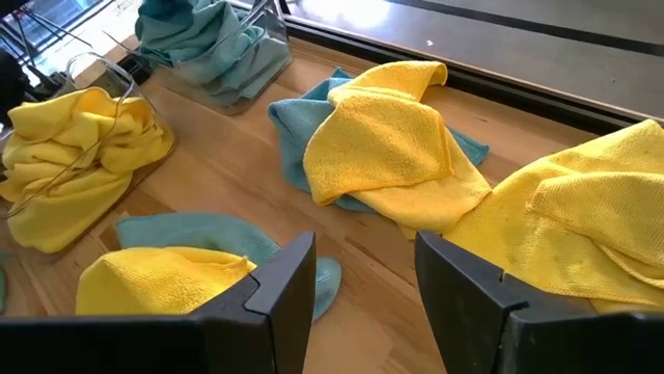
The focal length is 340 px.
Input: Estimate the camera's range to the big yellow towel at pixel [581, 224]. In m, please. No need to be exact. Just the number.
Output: 0.28
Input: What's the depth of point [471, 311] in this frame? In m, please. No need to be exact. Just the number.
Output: 0.07
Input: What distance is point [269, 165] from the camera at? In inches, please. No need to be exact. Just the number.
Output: 16
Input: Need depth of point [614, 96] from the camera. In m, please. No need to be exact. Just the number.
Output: 1.34
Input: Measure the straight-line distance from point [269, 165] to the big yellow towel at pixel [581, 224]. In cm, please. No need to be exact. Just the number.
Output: 33
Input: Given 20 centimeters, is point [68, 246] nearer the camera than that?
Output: no
